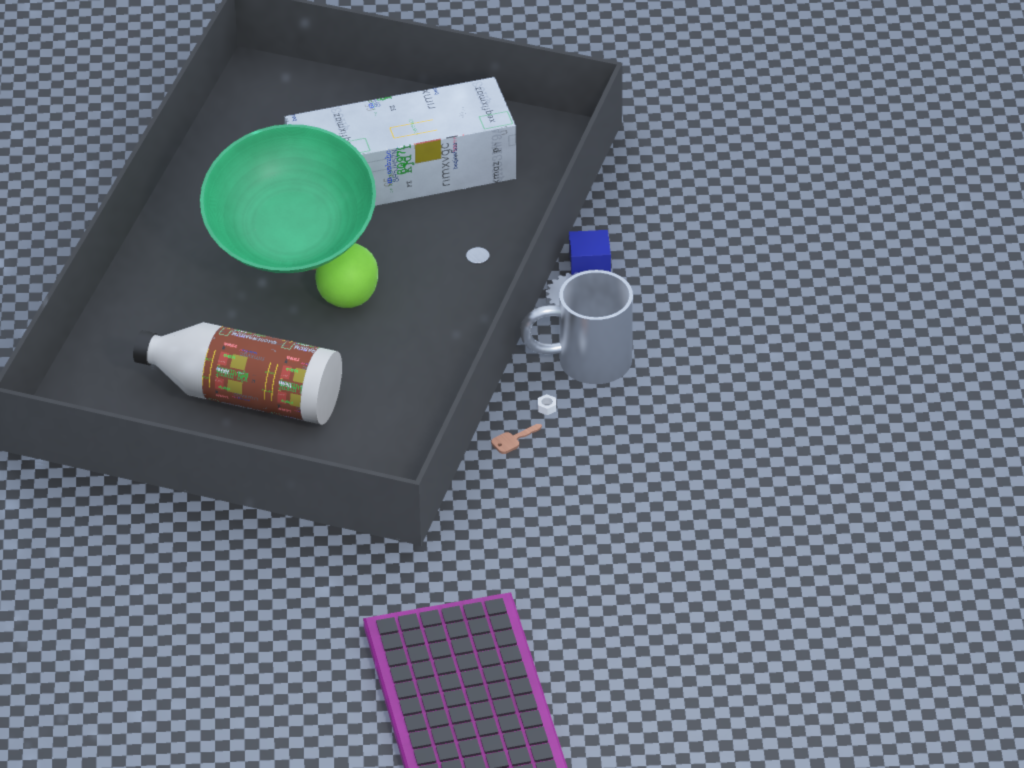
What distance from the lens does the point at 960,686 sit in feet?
12.12

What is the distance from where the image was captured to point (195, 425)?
3930 millimetres

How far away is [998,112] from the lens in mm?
4238

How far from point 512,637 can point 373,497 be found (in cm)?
18.7

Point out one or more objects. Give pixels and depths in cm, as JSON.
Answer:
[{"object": "mug", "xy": [589, 327], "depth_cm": 392.0}, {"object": "coin", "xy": [477, 256], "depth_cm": 408.7}]

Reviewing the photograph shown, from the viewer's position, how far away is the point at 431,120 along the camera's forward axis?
4.13 metres

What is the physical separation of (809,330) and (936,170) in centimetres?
25.9

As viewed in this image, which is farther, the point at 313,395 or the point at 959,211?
the point at 959,211

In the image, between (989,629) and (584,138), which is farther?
(584,138)

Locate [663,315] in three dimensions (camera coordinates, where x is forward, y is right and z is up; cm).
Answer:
(403.3, 14.0, 6.3)

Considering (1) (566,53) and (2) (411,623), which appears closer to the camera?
(2) (411,623)

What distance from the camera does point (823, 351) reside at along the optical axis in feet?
13.11

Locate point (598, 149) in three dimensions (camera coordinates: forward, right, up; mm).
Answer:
(4160, 82, 223)

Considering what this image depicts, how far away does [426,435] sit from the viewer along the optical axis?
3.92 metres

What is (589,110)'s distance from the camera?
4230 mm

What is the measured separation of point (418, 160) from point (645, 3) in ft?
1.22

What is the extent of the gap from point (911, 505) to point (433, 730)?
50.1 centimetres

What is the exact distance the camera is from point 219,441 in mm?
3813
